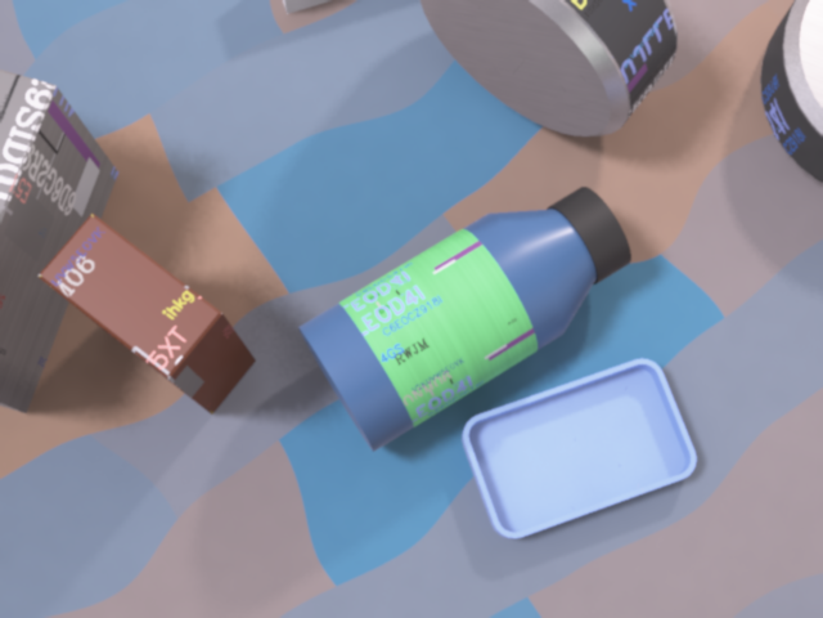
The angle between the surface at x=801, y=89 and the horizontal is 45°.
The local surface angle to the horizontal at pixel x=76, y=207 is 90°.
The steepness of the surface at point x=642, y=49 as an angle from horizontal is 56°.
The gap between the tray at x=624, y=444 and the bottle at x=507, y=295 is 1 cm.
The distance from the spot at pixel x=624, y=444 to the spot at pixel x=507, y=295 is 7 cm.
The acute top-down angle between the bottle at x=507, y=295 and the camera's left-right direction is 32°.
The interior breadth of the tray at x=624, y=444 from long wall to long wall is 4 cm.
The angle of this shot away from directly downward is 13°.
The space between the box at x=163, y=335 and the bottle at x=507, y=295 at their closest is 2 cm.
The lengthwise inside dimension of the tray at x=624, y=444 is 7 cm.
